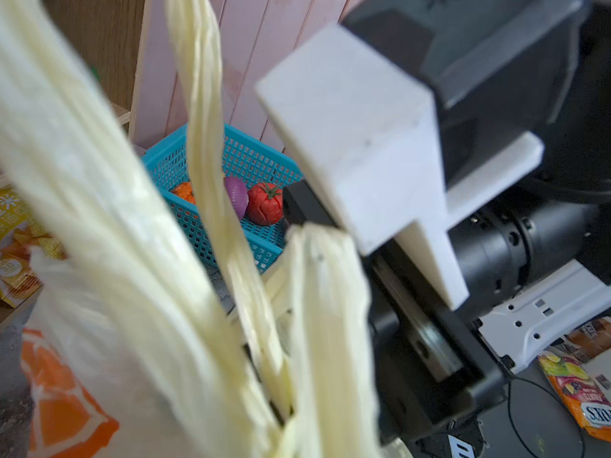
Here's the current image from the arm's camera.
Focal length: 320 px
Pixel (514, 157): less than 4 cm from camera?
no
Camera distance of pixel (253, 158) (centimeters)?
60.1 cm
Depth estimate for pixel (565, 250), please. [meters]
0.157 m
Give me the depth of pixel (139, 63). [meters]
0.313 m
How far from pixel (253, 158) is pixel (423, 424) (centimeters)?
54.4 cm
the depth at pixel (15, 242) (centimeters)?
31.2 cm
